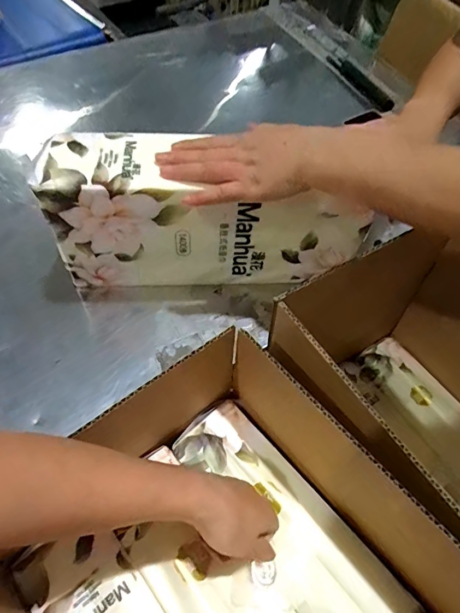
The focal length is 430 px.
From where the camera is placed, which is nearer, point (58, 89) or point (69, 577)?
point (69, 577)

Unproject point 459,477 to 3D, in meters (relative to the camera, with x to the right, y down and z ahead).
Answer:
(0.320, 0.238, 0.594)

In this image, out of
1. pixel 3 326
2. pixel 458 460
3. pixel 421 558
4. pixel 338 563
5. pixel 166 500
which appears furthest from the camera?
pixel 458 460

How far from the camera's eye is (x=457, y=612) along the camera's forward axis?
0.342 metres

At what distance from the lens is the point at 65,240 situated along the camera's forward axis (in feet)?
1.504

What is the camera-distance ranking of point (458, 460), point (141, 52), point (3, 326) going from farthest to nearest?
1. point (141, 52)
2. point (458, 460)
3. point (3, 326)

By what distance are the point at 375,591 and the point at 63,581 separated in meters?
0.284

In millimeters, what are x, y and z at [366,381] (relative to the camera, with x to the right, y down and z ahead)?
(215, 117, 671)

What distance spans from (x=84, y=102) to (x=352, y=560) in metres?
0.896

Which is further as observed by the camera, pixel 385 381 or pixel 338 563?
pixel 385 381

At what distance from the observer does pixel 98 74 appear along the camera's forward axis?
0.844 metres

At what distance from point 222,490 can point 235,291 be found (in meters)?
0.273

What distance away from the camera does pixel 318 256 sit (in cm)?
50.7

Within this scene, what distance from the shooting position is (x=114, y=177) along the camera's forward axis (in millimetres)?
412

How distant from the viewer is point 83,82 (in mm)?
847

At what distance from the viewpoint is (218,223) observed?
449 millimetres

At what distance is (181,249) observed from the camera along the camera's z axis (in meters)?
0.480

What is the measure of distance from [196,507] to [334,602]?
0.615ft

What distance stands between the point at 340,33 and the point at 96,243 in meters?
0.818

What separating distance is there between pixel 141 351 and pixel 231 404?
119mm

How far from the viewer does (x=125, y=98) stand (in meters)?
0.875

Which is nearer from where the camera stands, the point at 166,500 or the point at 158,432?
the point at 166,500

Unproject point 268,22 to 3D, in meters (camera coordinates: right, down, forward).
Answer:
(0.082, -0.606, 0.910)
